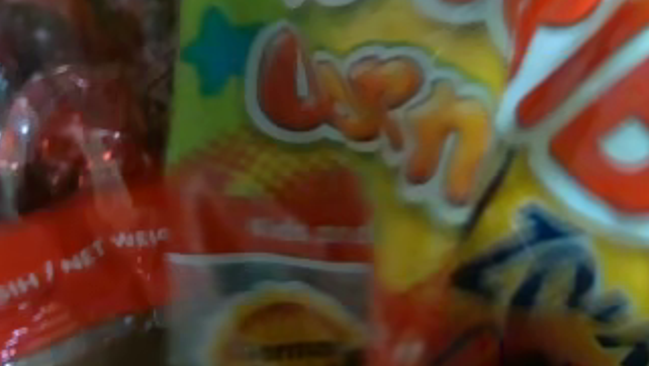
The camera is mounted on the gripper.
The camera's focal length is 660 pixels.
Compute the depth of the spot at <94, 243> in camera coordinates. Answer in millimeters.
101 mm.
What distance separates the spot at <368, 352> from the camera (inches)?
Depth: 3.4 in.
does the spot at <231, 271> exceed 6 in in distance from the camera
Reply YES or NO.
NO
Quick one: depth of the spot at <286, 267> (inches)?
About 3.6 in.
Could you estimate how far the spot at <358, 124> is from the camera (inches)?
The depth is 3.4 in.
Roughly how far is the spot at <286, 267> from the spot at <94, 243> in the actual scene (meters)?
About 0.029 m apart.
